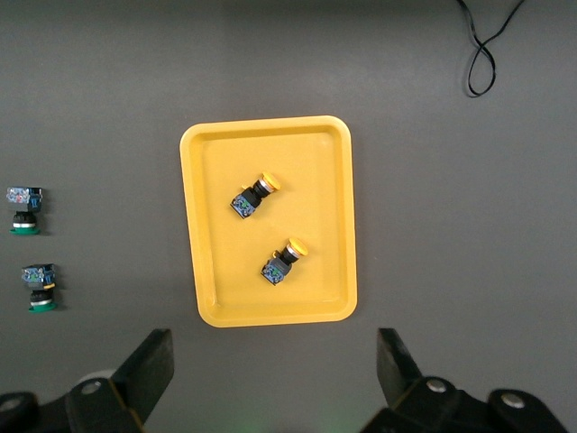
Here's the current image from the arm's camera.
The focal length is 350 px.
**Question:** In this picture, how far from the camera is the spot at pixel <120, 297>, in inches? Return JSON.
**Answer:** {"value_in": 24.1}

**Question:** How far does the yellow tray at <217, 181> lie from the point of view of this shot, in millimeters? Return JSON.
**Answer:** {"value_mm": 576}

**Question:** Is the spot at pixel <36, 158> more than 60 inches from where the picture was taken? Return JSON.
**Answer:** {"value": false}

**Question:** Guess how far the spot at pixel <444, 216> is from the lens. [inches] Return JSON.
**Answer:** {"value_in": 22.9}

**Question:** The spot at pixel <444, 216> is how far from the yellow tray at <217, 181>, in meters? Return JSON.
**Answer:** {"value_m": 0.381}

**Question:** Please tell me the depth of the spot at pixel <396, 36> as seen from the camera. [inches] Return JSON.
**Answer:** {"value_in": 21.2}

